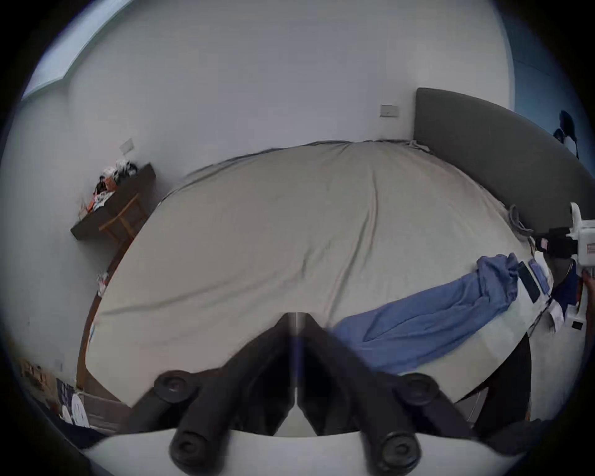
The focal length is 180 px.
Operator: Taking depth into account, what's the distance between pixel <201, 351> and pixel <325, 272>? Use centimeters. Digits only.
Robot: 35.0
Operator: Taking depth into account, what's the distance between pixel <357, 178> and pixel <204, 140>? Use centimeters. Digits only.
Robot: 111.9
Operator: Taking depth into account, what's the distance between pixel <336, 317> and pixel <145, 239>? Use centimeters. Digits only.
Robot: 90.3
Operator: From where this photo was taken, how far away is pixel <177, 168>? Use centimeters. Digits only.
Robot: 117.1
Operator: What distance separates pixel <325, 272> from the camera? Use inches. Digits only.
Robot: 16.7
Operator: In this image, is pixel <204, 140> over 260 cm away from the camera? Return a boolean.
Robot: False
